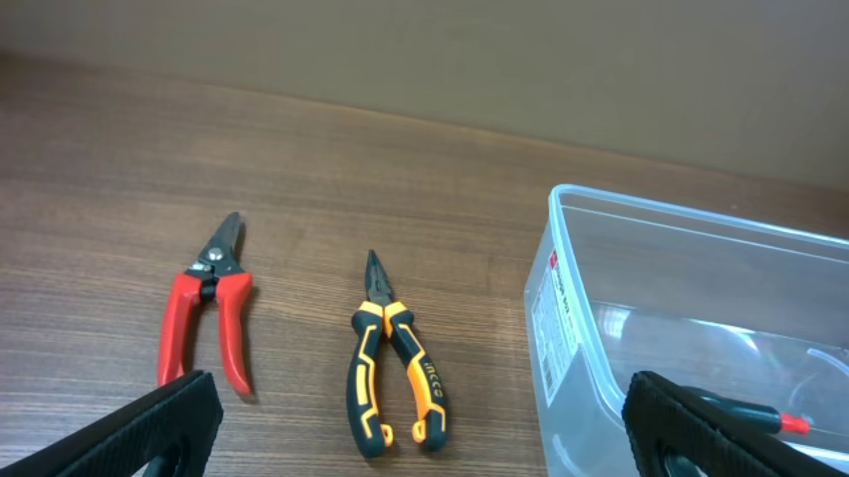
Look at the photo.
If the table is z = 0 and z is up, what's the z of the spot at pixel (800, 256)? 85 mm
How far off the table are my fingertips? 158 mm
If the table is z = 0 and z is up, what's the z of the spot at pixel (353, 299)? 0 mm
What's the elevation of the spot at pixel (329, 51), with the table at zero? 65 mm
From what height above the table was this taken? 242 mm
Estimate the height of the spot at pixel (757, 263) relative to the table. 72 mm
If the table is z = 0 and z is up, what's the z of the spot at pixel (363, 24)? 104 mm
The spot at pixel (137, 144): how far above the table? 0 mm
